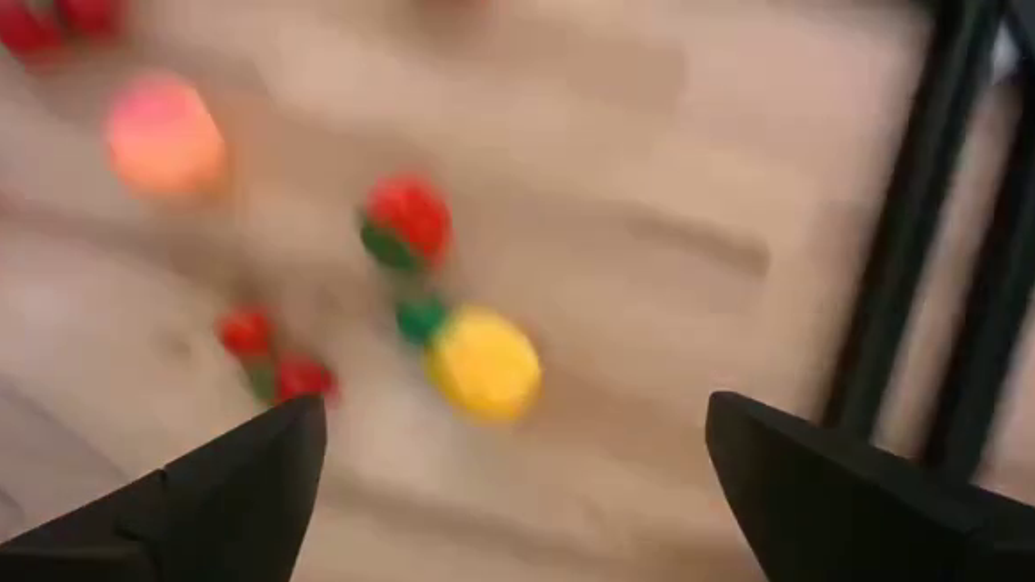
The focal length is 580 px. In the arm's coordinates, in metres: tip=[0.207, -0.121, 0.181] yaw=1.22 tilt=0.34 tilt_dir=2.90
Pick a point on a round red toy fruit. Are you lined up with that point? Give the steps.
Round red toy fruit: at (244, 326)
Where the gripper would land: (515, 352)
Offset right in the image: about -0.133 m
Offset up in the image: about 0.010 m
Image right, in the arm's axes = (cos(yaw), sin(yaw)) = (cos(1.22), sin(1.22)) = (0.344, 0.939)
Image up, in the arm's axes = (-sin(yaw), cos(yaw)) = (-0.939, 0.344)
Move = offset right * image right + offset up * image up = -0.133 * (0.344, 0.939) + 0.010 * (-0.939, 0.344) = (-0.055, -0.121) m
Goal = tip + move = (0.207, -0.121) + (-0.055, -0.121) = (0.152, -0.242) m
Length of the move = sqrt((-0.055)^2 + (-0.121)^2) = 0.133 m
Lined up (within 0.02 m)? 0.133 >= 0.02, so no
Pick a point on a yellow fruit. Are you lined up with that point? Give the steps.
Yellow fruit: at (483, 363)
Where the gripper would land: (515, 352)
Offset right in the image: about -0.014 m
Offset up in the image: about -0.005 m
Image right, in the arm's axes = (cos(yaw), sin(yaw)) = (cos(1.22), sin(1.22)) = (0.344, 0.939)
Image up, in the arm's axes = (-sin(yaw), cos(yaw)) = (-0.939, 0.344)
Move = offset right * image right + offset up * image up = -0.014 * (0.344, 0.939) + (-0.005) * (-0.939, 0.344) = (0.000, -0.015) m
Goal = tip + move = (0.207, -0.121) + (0.000, -0.015) = (0.207, -0.136) m
Length of the move = sqrt(0.000^2 + (-0.015)^2) = 0.015 m
Lined up (within 0.02 m)? 0.015 < 0.02, so yes
